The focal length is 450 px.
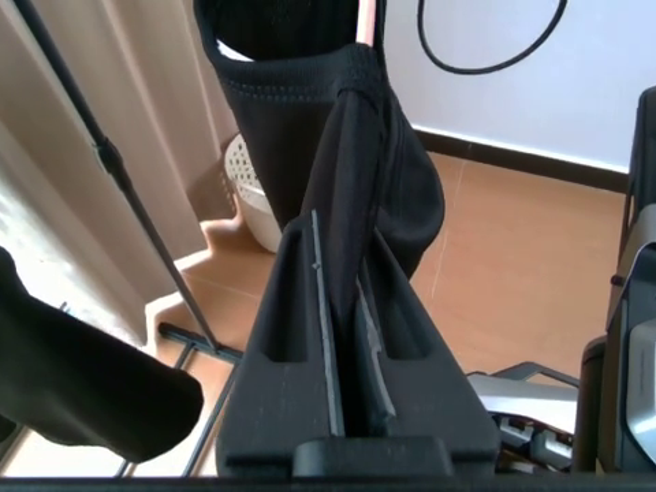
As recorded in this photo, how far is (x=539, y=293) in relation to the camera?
1370 mm

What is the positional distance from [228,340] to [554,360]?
3.031ft

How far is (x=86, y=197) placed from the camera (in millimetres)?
929

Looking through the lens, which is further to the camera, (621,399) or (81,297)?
(81,297)

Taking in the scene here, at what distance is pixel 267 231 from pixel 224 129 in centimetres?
33.2

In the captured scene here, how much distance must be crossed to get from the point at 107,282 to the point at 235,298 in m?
0.453

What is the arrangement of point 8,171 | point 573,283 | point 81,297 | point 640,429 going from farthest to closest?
point 573,283, point 81,297, point 8,171, point 640,429

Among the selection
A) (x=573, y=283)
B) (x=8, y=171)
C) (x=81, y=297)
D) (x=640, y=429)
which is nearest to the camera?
(x=640, y=429)

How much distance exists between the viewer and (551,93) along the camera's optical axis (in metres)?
1.420

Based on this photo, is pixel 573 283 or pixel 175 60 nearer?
pixel 175 60

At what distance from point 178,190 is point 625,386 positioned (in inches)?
42.64

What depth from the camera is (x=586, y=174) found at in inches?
61.51

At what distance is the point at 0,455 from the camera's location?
1.143 metres

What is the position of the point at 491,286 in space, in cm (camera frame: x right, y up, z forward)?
(49.5, -12.3, 139.0)

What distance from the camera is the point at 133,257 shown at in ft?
3.743

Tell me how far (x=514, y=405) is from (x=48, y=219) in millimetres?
1005

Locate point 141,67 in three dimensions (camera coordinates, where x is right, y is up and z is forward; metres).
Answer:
(-0.397, 0.380, 0.912)

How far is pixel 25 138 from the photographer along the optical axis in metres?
0.756

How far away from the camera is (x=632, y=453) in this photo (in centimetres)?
35.6

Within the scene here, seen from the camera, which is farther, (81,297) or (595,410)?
(81,297)

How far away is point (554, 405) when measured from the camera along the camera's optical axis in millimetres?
951

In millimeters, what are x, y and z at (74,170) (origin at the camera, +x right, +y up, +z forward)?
(-520, 156, 870)

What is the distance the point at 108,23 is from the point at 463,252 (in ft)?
3.814
